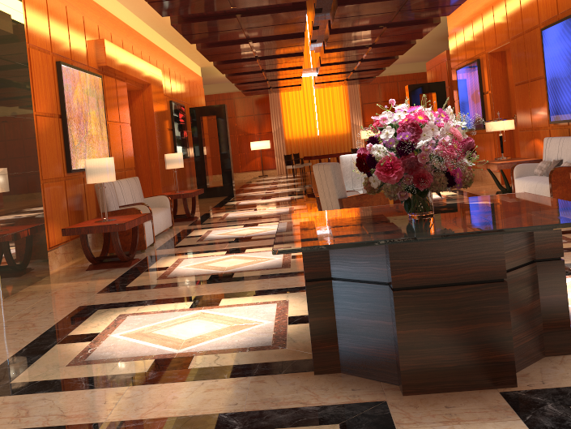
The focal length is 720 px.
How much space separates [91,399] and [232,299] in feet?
7.35

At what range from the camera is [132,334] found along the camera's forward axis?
5033mm

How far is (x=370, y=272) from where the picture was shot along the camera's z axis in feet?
11.7

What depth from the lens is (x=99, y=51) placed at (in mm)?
10999

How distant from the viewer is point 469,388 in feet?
11.2

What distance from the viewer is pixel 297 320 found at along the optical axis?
5.00m

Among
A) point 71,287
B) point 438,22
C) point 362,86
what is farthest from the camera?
point 362,86

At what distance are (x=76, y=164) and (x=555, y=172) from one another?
6.20 m

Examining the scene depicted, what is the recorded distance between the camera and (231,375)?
3.92 meters

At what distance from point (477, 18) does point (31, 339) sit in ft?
39.6

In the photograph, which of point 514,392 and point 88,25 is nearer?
point 514,392

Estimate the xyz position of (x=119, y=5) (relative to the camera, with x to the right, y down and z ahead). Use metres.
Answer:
(-3.10, -3.89, 13.01)

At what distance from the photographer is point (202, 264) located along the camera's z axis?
25.8ft

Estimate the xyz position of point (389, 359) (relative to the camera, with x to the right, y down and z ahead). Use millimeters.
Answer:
(502, 696, 3562)

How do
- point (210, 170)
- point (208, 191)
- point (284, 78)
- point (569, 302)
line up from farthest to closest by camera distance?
point (210, 170) > point (284, 78) > point (208, 191) > point (569, 302)

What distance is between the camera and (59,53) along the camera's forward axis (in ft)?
30.2

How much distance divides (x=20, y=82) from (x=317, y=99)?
2356 centimetres

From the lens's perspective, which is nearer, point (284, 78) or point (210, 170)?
point (284, 78)

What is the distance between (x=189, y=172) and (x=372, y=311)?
1630cm

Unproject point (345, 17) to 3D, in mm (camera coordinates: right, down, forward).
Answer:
(1030, -3370, 12132)

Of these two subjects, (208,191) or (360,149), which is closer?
(360,149)

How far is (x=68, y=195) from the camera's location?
915 centimetres

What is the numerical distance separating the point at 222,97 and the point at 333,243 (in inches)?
1107
